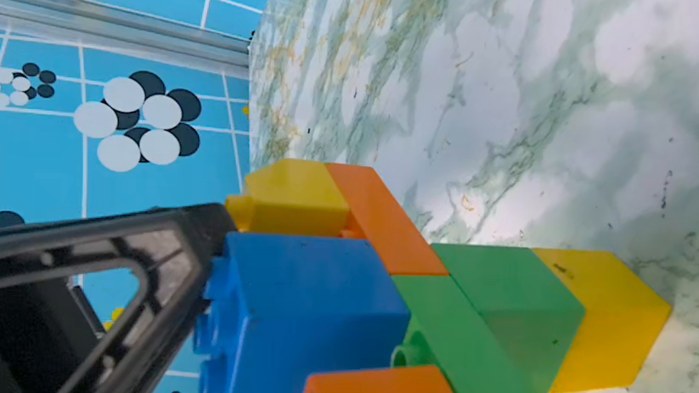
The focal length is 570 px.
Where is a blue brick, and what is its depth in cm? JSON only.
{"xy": [305, 313], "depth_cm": 12.0}
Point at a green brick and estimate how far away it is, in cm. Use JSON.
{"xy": [452, 341], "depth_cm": 12.6}
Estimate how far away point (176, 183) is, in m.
0.72
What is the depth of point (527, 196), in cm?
24.9
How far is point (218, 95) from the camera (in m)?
0.78
